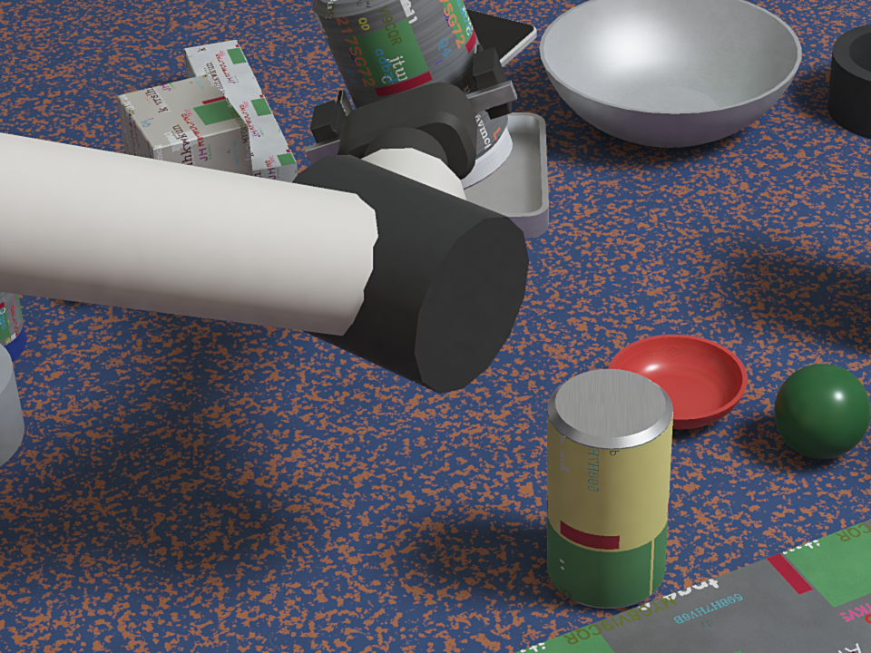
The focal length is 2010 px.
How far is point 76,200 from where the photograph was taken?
916mm

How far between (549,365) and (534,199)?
0.192 meters

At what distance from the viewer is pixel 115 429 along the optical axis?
49.15 inches

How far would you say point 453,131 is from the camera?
1141 mm

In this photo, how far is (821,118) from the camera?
5.004ft

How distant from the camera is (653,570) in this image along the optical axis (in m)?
1.099

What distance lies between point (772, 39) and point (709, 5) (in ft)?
0.213

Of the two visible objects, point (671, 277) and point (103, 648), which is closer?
point (103, 648)

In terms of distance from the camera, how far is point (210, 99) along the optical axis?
4.318 feet

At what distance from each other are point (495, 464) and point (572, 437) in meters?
0.173

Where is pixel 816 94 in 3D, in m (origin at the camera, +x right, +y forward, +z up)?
(0.294, 1.554, 0.179)

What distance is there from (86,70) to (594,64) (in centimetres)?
40.9

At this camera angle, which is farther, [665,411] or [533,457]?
[533,457]

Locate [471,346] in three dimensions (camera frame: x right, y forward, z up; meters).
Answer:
(0.018, 1.034, -0.010)

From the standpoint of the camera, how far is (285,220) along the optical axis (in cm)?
97.5

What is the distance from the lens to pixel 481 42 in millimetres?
1622

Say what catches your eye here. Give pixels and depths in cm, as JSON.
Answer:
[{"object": "can", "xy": [608, 487], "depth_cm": 105.0}]

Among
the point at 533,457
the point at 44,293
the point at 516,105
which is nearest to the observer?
the point at 44,293
